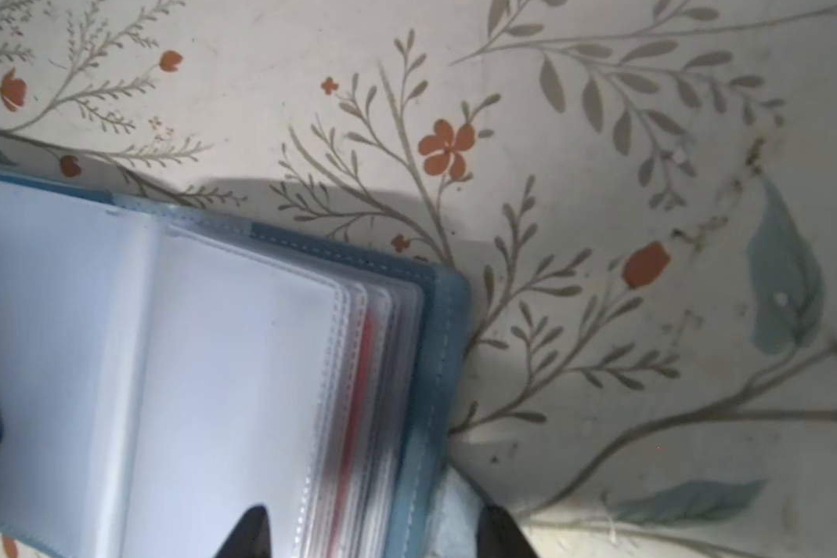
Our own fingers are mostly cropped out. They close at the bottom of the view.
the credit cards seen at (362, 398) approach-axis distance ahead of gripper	2.6cm
